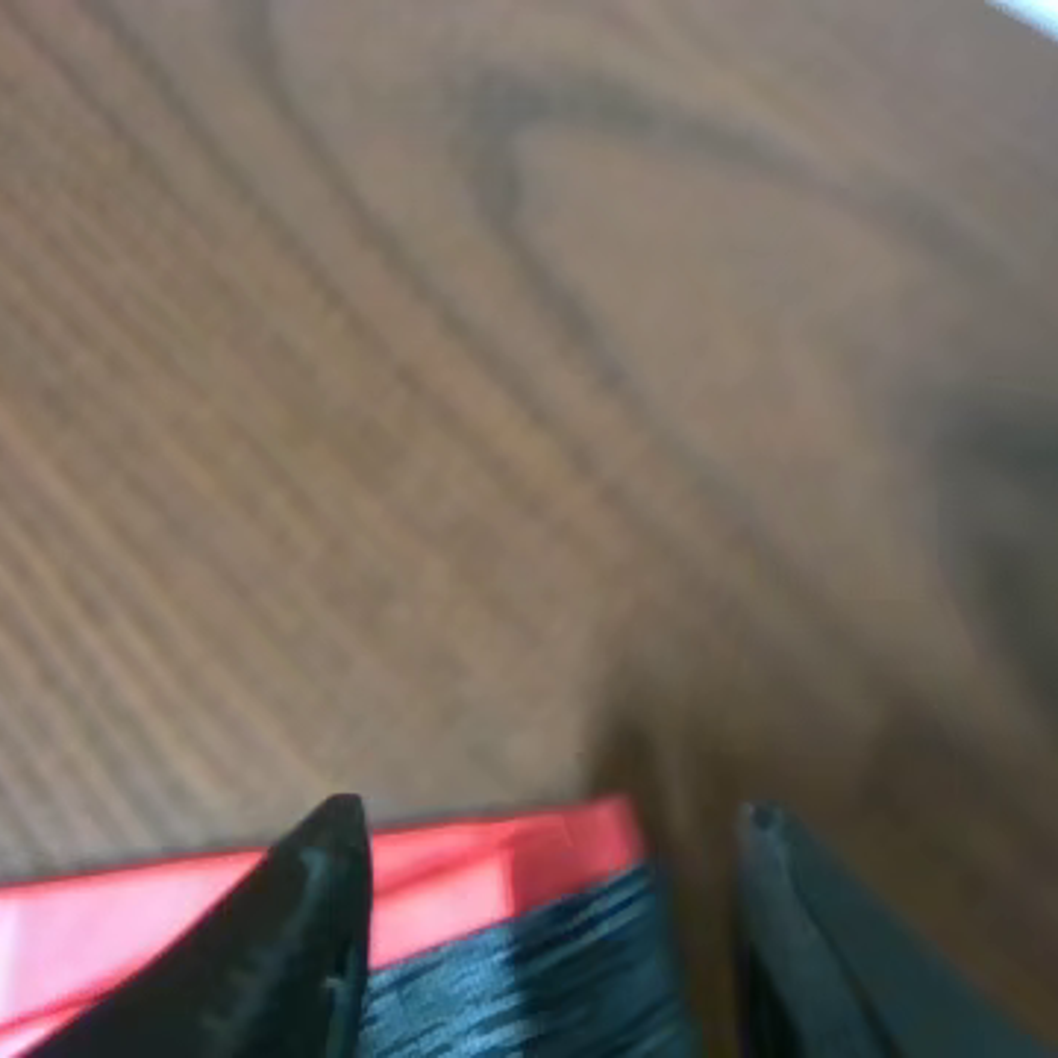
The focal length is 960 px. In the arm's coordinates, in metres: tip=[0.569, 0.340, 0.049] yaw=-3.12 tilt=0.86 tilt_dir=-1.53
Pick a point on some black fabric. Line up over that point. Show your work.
Black fabric: at (551, 985)
Where the gripper would land: (558, 902)
Gap right in the image: about -0.001 m
Gap up in the image: about -0.011 m
Image right, in the arm's axes = (cos(yaw), sin(yaw)) = (cos(-3.12), sin(-3.12)) = (-1.000, -0.022)
Image up, in the arm's axes = (-sin(yaw), cos(yaw)) = (0.022, -1.000)
Move = gap right * image right + gap up * image up = -0.001 * (-1.000, -0.022) + (-0.011) * (0.022, -1.000) = (0.001, 0.011) m
Goal = tip + move = (0.569, 0.340) + (0.001, 0.011) = (0.570, 0.351) m
Length of the move = sqrt(0.001^2 + 0.011^2) = 0.011 m
Lined up before the move (within 0.02 m)? 0.011 < 0.02, so yes
